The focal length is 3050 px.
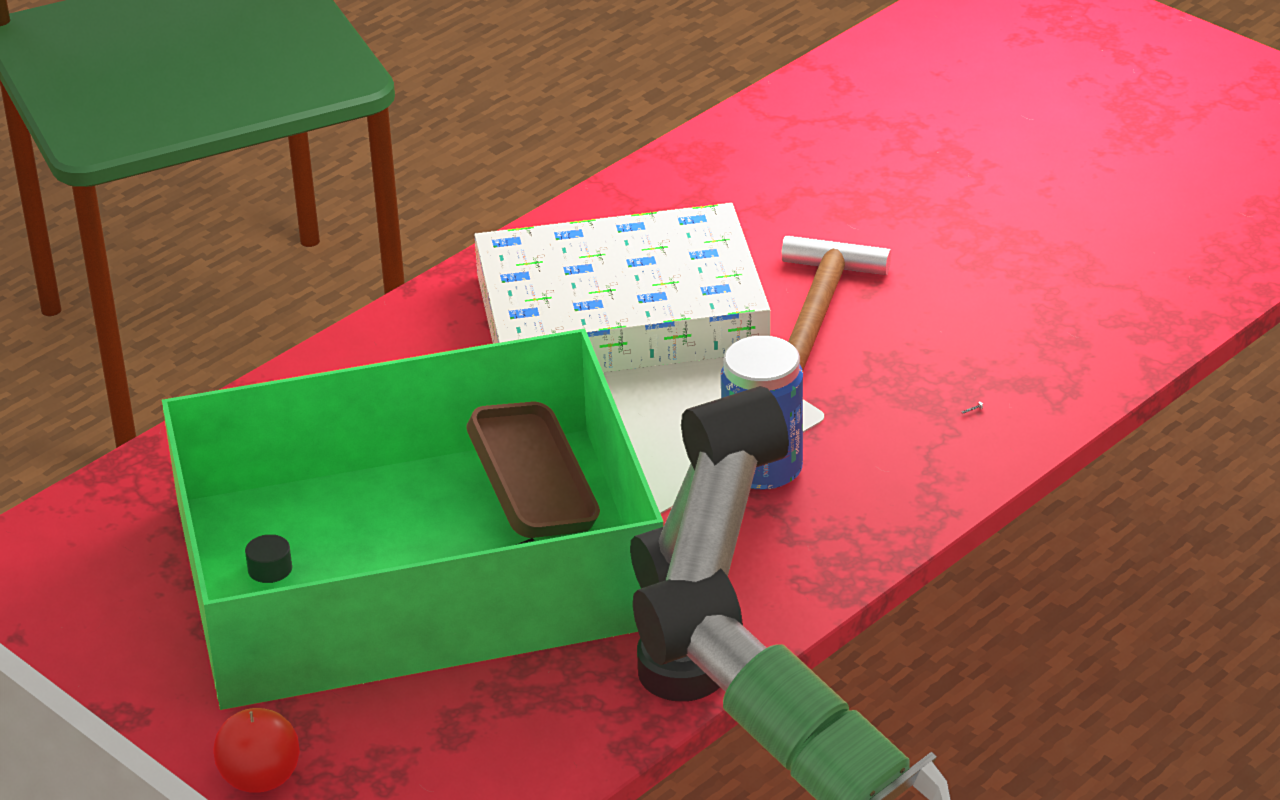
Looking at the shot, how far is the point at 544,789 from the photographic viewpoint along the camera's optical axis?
255.9 cm

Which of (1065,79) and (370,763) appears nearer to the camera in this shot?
(370,763)

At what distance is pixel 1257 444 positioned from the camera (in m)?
3.92

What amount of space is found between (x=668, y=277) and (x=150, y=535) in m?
0.59

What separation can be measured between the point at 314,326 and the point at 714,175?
3.407 ft

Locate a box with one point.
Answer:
(627, 285)

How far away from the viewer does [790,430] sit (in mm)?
2830

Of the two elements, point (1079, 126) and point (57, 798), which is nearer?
point (57, 798)

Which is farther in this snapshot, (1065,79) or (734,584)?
(1065,79)

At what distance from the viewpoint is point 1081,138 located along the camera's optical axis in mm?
3347

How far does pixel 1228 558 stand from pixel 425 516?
128.5cm

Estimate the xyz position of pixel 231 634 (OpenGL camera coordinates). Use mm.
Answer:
(-348, -200, -2601)

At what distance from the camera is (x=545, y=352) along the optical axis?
2.88 m

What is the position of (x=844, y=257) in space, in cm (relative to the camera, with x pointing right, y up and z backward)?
(21.0, 14.6, -313.7)

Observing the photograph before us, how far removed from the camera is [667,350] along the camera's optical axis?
3.02 m

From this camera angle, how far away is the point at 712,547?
232.7cm

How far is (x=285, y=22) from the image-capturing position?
12.931ft

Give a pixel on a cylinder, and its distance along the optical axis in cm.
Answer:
(268, 558), 276.5 cm

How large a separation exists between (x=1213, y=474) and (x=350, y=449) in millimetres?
1404
